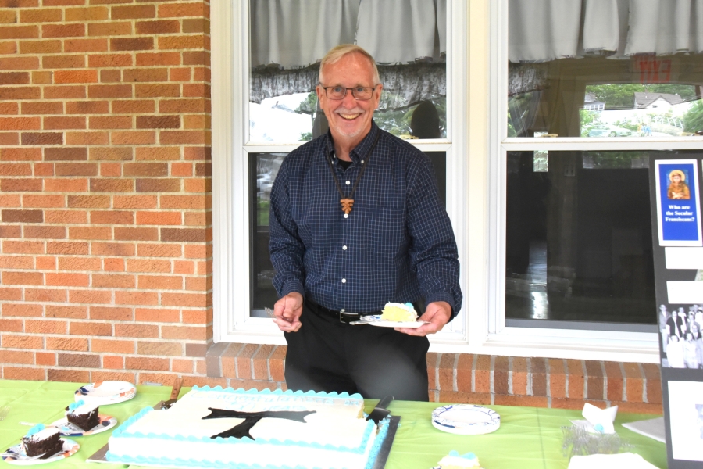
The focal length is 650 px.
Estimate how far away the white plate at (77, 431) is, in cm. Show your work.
Endpoints: (50, 425), (116, 419)
Actual size ≈ 16.6 cm
Size in pixels = √((116 − 50)² + (425 − 419)²) = 66 px
Distance = focal length × actual size ÷ size in pixels = 650 × 16.6 ÷ 66 = 163.5 cm
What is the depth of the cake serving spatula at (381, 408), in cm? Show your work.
Endpoints: (392, 396), (373, 420)
Actual size ≈ 7.9 cm
Size in pixels = √((392 − 373)² + (420 − 396)²) = 31 px
Distance = focal length × actual size ÷ size in pixels = 650 × 7.9 ÷ 31 = 165.6 cm
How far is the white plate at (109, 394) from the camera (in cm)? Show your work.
Endpoints: (74, 393), (136, 392)
Actual size ≈ 18.0 cm
Size in pixels = √((136 − 74)² + (393 − 392)²) = 62 px
Distance = focal length × actual size ÷ size in pixels = 650 × 18.0 ÷ 62 = 188.7 cm
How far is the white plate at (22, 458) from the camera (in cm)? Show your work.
Endpoints: (0, 455), (79, 448)
Actual size ≈ 17.8 cm
Size in pixels = √((79 − 0)² + (455 − 448)²) = 79 px
Distance = focal length × actual size ÷ size in pixels = 650 × 17.8 ÷ 79 = 146.5 cm
